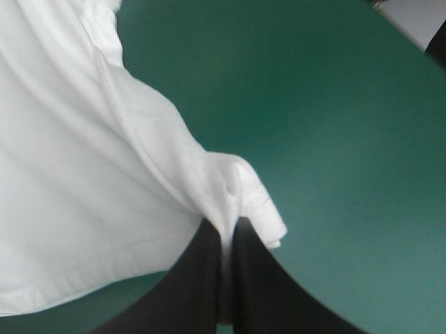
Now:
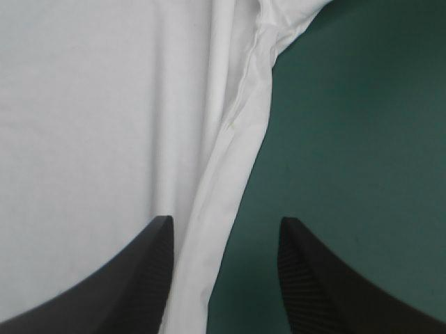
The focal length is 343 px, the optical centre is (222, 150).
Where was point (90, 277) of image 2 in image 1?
on the gripper
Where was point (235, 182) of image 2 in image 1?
out of view
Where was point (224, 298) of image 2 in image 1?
out of view
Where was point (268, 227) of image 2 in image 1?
out of view
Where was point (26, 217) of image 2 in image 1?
out of view
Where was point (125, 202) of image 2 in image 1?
out of view
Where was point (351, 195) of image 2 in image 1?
out of view
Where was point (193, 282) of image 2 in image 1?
out of view
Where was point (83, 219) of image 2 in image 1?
out of view
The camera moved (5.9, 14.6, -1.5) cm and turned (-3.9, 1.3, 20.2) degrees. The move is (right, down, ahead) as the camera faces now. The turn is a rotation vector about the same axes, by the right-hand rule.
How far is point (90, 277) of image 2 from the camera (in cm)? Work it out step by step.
Same point in image 1: it moves with the camera, so can't triangulate
Depth by eye ≈ 8.1 cm
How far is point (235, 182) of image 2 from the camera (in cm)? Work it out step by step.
Same point in image 1: out of view, so can't triangulate
Depth by eye ≈ 28.6 cm
